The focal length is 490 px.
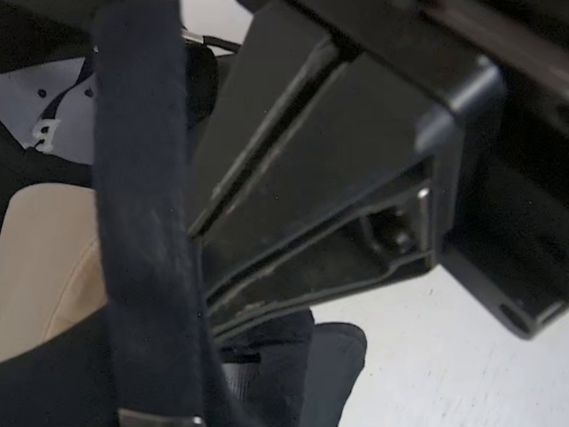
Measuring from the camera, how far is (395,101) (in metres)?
0.09

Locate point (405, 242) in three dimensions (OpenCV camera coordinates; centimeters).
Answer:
(2.5, 0.6, 12.1)

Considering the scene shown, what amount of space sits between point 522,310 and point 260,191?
0.06 meters

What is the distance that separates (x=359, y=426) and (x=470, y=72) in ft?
0.98

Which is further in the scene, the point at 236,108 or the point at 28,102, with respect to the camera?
the point at 28,102

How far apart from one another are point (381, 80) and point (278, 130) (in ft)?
0.07

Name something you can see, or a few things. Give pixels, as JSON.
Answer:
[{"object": "strap", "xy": [138, 193]}]

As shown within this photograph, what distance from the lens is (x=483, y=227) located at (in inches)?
4.80

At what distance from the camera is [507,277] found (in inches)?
4.78

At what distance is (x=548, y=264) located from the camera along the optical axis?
0.11 m

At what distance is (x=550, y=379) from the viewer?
38.1 centimetres

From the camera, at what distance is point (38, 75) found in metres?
0.41

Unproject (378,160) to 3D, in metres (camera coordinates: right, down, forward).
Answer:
(0.014, -0.008, 0.088)

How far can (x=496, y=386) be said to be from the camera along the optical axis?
14.66 inches

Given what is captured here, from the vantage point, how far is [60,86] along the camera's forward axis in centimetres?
42.5
